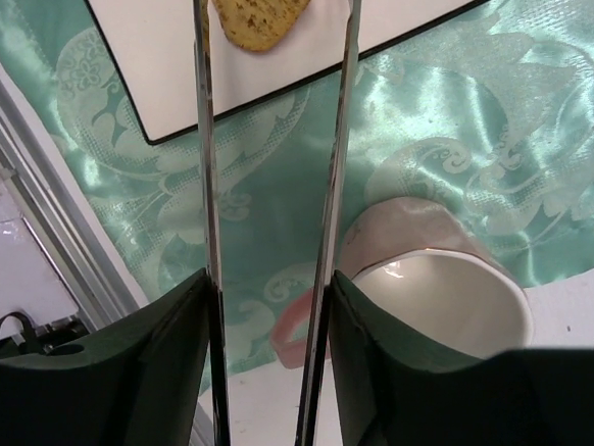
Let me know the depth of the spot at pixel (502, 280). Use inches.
About 6.1 in
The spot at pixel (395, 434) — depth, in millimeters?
About 63 mm
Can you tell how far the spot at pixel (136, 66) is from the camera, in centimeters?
About 23.9 cm
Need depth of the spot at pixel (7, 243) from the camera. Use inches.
About 12.3 in
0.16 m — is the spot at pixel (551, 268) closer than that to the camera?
No
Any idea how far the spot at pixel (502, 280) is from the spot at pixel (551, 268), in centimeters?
About 13.4 cm
